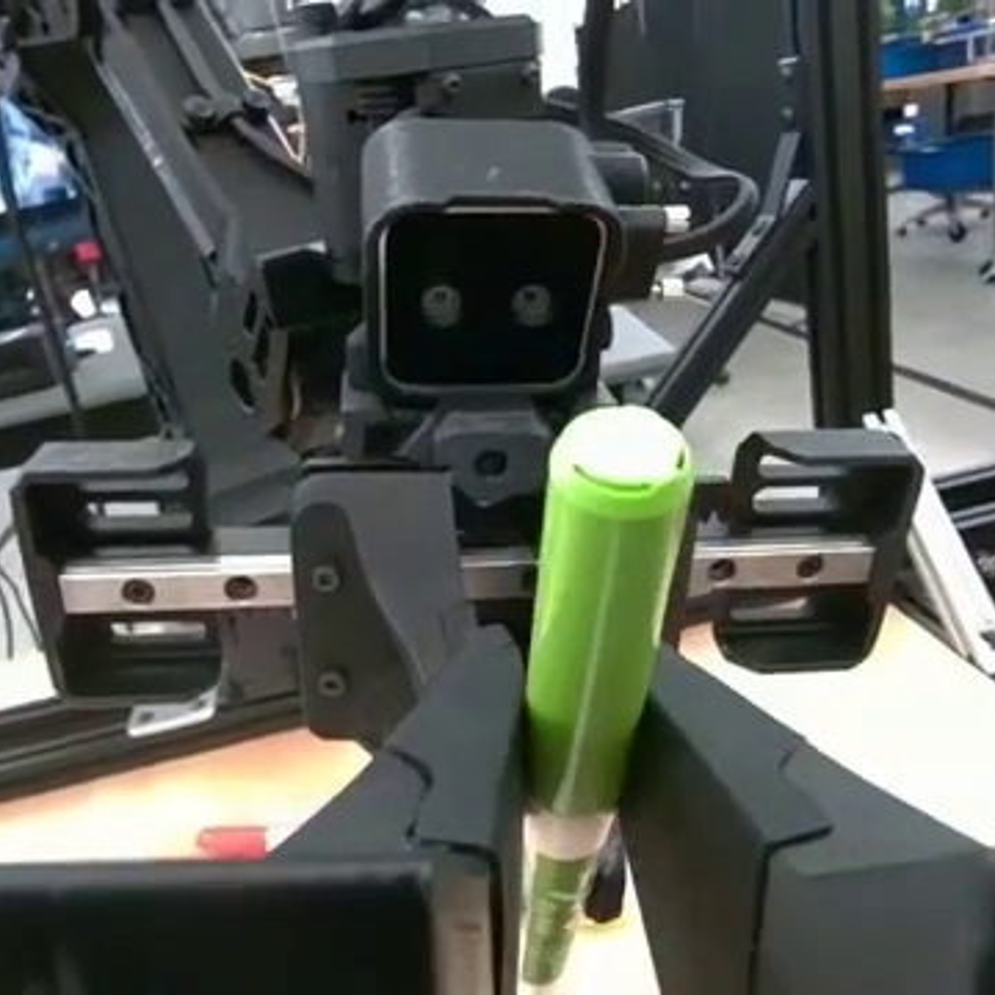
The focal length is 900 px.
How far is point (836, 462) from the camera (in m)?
0.188
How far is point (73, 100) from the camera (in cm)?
40.9
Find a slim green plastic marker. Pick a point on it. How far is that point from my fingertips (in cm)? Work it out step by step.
Where the fingertips would meet: at (554, 662), depth ≈ 11.0 cm
Slim green plastic marker: at (601, 650), depth ≈ 7.9 cm
Ahead = object depth - fingertip depth = 7.9 - 11.0 = -3.1 cm
Right of the fingertips ≈ 0.1 cm
Down from the fingertips ≈ -0.6 cm
Total distance = √(ahead² + right² + down²) = √((-3.1)² + 0.1² + (-0.6)²) = 3.2 cm
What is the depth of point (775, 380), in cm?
344.8
